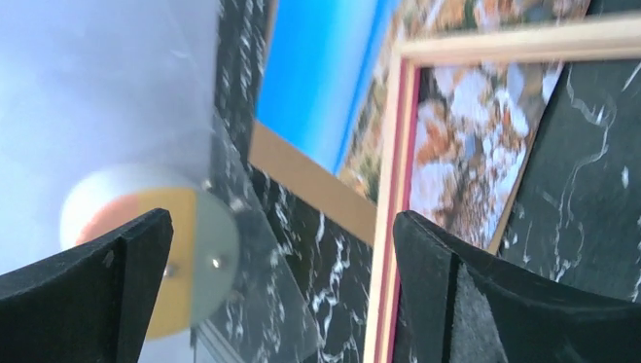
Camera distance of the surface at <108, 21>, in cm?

That's 65.9cm.

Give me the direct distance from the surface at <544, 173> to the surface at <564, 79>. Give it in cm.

They're about 6.7cm apart.

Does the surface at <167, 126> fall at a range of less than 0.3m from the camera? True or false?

false

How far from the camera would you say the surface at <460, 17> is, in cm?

About 34.9cm from the camera.

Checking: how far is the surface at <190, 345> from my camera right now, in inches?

The surface at <190, 345> sits about 35.0in away.

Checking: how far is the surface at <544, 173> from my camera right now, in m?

Maybe 0.308m.

